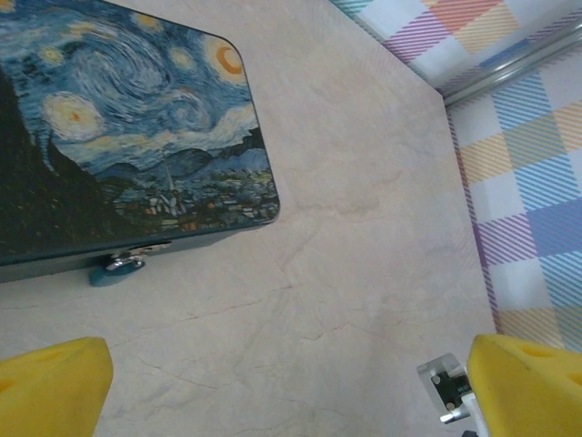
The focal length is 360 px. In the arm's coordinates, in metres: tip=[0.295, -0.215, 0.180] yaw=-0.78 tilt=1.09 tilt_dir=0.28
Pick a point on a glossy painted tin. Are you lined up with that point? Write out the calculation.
Glossy painted tin: pixel (128, 127)
Spot straight below the gripper: (90, 369)
Error right in the image ≈ -0.028 m, after correcting for the viewing angle (in raw pixels, the point is right of the landing spot)
Error up in the image ≈ 0.107 m
Image right, in the arm's axes = (cos(yaw), sin(yaw)) = (cos(-0.78), sin(-0.78)) = (0.711, -0.703)
Image up, in the arm's axes = (-sin(yaw), cos(yaw)) = (0.703, 0.711)
Move = error right × image right + error up × image up = -0.028 × (0.711, -0.703) + 0.107 × (0.703, 0.711) = (0.055, 0.096) m
Target = tip + move = (0.295, -0.215) + (0.055, 0.096) = (0.350, -0.119) m
Length of the move = √(0.055² + 0.096²) = 0.111 m
Lined up (within 0.02 m)? 0.111 ≥ 0.02, so no
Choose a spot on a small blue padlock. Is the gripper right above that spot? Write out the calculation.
Small blue padlock: pixel (116, 266)
Spot straight below the gripper: (90, 369)
Error right in the image ≈ -0.009 m, after correcting for the viewing angle (in raw pixels, the point is right of the landing spot)
Error up in the image ≈ 0.050 m
Image right, in the arm's axes = (cos(yaw), sin(yaw)) = (cos(-0.78), sin(-0.78)) = (0.711, -0.703)
Image up, in the arm's axes = (-sin(yaw), cos(yaw)) = (0.703, 0.711)
Move = error right × image right + error up × image up = -0.009 × (0.711, -0.703) + 0.050 × (0.703, 0.711) = (0.029, 0.042) m
Target = tip + move = (0.295, -0.215) + (0.029, 0.042) = (0.324, -0.173) m
Length of the move = √(0.029² + 0.042²) = 0.051 m
Lined up (within 0.02 m)? 0.051 ≥ 0.02, so no
